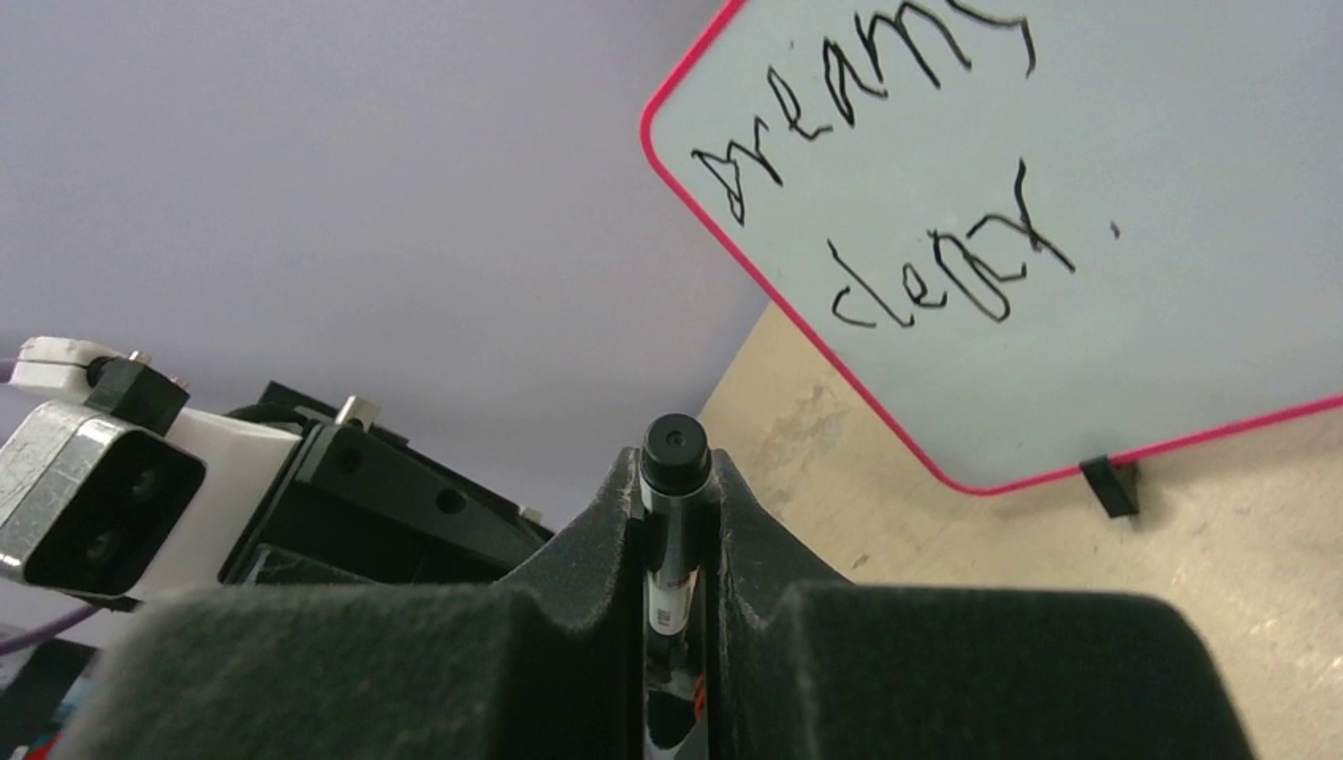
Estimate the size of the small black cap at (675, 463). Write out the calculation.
True size ≈ 1.2 cm
Opposite edges: (675, 414), (675, 494)
Size in pixels = 494 − 414 = 80 px
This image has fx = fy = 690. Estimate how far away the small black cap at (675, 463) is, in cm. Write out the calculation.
Depth = focal length × true size / size in pixels = 690 × 1.2 / 80 = 10.3 cm
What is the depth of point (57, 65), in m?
0.565
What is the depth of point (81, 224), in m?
0.603
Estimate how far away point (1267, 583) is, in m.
0.275
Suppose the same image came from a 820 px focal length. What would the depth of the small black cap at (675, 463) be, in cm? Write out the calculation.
Depth = focal length × true size / size in pixels = 820 × 1.2 / 80 = 12.3 cm
